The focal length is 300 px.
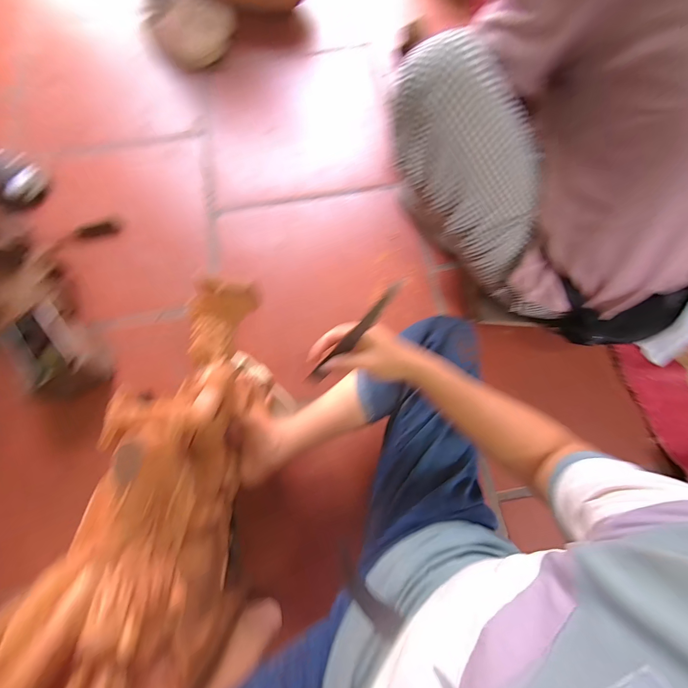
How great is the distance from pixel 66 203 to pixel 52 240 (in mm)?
116

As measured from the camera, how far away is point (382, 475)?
18.72 inches

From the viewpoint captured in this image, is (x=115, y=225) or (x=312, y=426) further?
(x=115, y=225)

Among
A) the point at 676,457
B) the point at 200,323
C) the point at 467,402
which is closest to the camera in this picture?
the point at 467,402

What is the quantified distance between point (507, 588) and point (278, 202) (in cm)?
84.9

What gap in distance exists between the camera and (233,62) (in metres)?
0.884

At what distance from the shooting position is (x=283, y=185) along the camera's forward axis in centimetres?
79.8

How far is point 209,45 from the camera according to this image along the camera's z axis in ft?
2.783

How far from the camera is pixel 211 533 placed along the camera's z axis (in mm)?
422

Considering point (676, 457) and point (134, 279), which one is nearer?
point (676, 457)

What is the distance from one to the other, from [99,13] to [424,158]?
1437 millimetres

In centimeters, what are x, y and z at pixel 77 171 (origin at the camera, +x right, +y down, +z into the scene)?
(-67.3, -43.5, 76.5)

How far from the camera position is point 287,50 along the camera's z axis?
902 millimetres

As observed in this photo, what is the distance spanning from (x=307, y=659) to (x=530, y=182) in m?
0.662

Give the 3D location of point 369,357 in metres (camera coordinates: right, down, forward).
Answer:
(0.031, 0.017, 0.377)

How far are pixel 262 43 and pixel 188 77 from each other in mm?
238

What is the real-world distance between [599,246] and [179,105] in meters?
1.075

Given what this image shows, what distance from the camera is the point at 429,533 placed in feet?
1.249

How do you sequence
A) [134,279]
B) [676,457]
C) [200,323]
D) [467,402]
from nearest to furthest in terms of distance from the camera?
[467,402] → [200,323] → [676,457] → [134,279]

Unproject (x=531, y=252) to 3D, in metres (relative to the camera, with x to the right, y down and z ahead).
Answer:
(0.281, -0.138, 0.454)

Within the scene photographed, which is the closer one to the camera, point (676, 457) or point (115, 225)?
point (676, 457)

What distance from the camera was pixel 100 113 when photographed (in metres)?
0.819

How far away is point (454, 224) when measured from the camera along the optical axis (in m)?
0.446
